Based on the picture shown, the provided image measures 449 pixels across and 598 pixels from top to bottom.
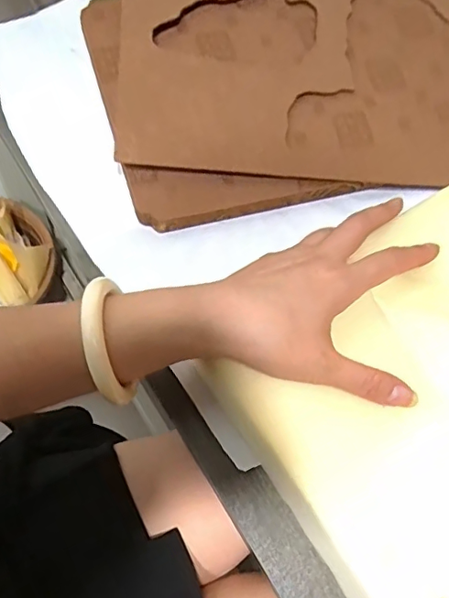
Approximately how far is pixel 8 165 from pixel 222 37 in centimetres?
57.2

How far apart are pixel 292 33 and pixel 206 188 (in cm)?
17.5

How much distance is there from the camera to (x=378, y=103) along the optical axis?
19.34 inches

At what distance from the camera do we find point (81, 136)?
52.1cm

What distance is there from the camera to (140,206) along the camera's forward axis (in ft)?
1.389

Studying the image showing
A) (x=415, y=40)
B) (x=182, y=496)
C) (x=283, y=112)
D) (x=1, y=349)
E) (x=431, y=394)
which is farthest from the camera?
(x=415, y=40)

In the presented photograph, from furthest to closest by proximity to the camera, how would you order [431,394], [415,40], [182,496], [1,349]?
[415,40]
[182,496]
[431,394]
[1,349]

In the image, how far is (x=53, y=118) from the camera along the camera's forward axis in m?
0.504

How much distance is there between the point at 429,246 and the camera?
1.240 ft

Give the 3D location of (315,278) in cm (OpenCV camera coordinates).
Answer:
(5.4, -0.9, 32.7)

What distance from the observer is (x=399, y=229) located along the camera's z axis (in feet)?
1.295

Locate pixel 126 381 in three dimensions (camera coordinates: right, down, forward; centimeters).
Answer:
(-6.4, 5.5, 33.7)

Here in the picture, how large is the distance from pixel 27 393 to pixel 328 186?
284mm

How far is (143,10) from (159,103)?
107 mm

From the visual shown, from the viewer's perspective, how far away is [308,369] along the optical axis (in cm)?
31.6

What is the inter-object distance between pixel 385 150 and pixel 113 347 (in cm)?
29.7

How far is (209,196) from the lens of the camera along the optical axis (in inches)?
17.07

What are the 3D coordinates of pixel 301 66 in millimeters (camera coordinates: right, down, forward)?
(62, -189, 486)

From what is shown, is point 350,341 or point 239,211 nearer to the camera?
point 350,341

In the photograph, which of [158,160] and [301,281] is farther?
[158,160]

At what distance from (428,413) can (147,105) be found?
30.9 centimetres

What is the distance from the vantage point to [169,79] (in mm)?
449

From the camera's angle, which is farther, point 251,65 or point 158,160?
point 251,65
